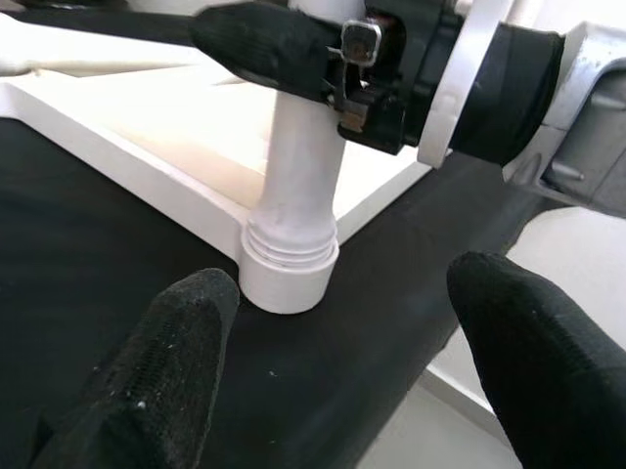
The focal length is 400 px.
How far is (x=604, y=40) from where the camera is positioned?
0.358 feet

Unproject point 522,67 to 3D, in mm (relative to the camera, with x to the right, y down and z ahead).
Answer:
(63, -50, 118)

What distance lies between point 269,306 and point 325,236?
5.7cm

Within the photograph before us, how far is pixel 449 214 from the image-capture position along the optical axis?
1.366ft

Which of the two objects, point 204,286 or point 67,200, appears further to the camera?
point 67,200

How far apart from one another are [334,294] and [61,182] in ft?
0.74

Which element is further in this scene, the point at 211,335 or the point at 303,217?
the point at 303,217

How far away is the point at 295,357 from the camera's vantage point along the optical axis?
233mm

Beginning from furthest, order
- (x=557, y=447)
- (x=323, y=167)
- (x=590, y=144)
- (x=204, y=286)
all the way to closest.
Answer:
(x=323, y=167) > (x=590, y=144) > (x=204, y=286) > (x=557, y=447)

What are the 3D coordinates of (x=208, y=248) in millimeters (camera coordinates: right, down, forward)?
(-74, 11, 279)

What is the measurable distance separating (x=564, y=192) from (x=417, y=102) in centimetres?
5.6

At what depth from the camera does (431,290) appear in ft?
1.02

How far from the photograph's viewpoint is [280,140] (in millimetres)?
187

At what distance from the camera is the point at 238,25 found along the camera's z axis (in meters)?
0.14

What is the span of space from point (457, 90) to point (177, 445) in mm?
115

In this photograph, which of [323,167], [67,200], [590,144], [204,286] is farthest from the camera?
[67,200]

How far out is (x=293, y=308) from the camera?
0.24 metres

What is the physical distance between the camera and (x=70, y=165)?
1.061 ft

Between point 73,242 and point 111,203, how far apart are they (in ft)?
0.15

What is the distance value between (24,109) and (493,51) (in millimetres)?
376

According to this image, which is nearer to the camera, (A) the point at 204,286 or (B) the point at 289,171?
(A) the point at 204,286

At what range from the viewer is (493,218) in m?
0.43

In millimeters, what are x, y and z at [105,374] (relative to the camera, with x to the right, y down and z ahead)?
(-32, 22, 61)
